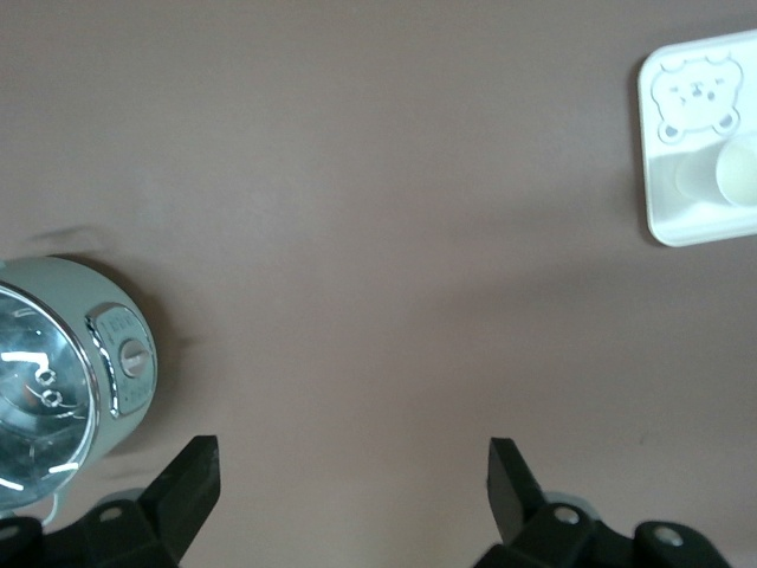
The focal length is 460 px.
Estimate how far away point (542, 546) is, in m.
0.093
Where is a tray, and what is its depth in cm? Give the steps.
Location: (674, 179)
Opposite edges: (697, 40), (697, 243)
Apparent size = 243 − 40 = 203 px
Physical size ≈ 22.5 cm
Depth = focal length × physical size ÷ apparent size = 460 × 22.5 ÷ 203 = 51.0 cm
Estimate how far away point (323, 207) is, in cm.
53.9
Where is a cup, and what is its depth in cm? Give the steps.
Location: (739, 176)
Opposite edges: (716, 143), (716, 202)
Apparent size = 202 − 143 = 59 px
Physical size ≈ 6.7 cm
Depth = focal length × physical size ÷ apparent size = 460 × 6.7 ÷ 59 = 52.2 cm
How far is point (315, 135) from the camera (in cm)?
52.6
